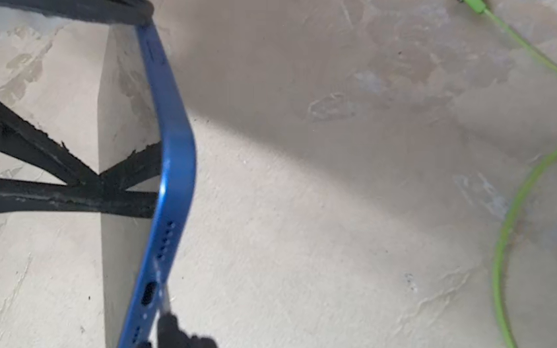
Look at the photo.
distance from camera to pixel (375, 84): 0.250 m.
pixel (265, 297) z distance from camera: 0.240 m.
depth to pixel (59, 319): 0.270 m.
